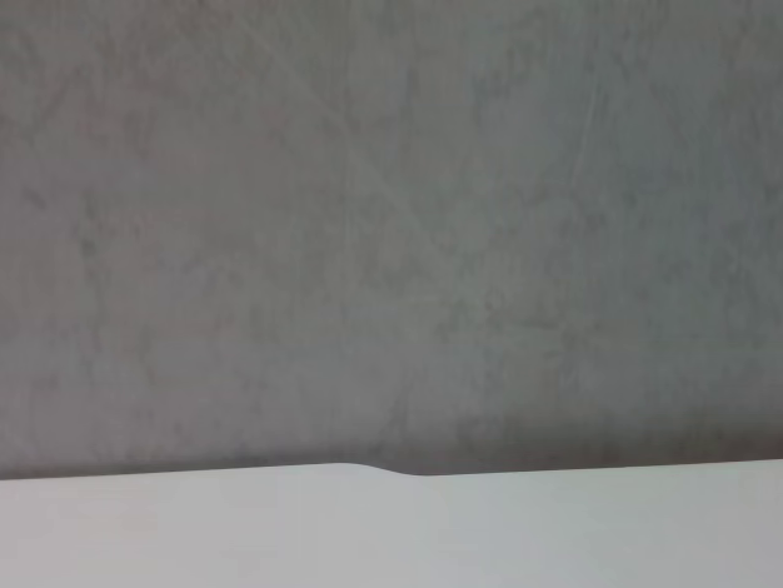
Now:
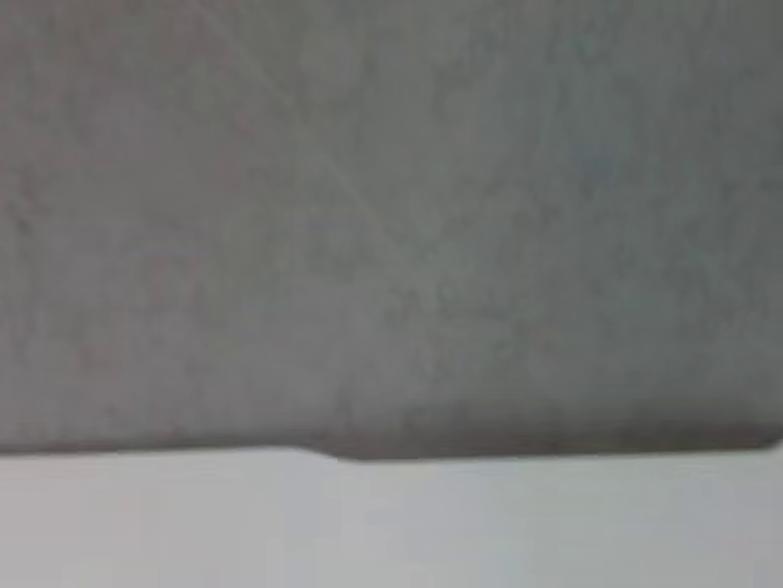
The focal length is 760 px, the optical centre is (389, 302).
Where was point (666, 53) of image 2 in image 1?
[701, 59]
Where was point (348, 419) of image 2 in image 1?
[402, 431]
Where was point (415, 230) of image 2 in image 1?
[462, 243]
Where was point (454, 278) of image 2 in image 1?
[501, 288]
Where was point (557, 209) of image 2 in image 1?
[600, 217]
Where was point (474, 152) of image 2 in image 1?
[517, 164]
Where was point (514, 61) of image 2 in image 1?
[552, 75]
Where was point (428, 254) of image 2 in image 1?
[475, 266]
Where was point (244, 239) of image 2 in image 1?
[298, 258]
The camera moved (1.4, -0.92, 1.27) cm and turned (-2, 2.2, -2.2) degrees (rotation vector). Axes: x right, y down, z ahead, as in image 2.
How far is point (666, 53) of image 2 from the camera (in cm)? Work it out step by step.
Same point in image 1: (701, 59)
Lens distortion: small
Corrected for the turn = (701, 59) rotated by (2, -2.2, 2.2) degrees = (680, 45)
Disparity in x = 680 - 666 = 14 px
Pixels from centre = 680 - 389 = 291 px
Depth = (focal length × move right - pixels from centre × move ahead) / disparity = (760 × 1.4 - 291 × 1.27) / 14 = (1064 - 369.57) / 14 = 694.43 / 14 = 49.6 cm
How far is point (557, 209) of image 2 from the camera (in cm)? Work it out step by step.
Same point in image 1: (600, 217)
Lens distortion: small
Corrected for the turn = (600, 217) rotated by (2, -2.2, 2.2) degrees = (573, 199)
Disparity in x = 573 - 557 = 16 px
Pixels from centre = 573 - 389 = 184 px
Depth = (focal length × move right - pixels from centre × move ahead) / disparity = (760 × 1.4 - 184 × 1.27) / 16 = (1064 - 233.68) / 16 = 830.32 / 16 = 51.9 cm
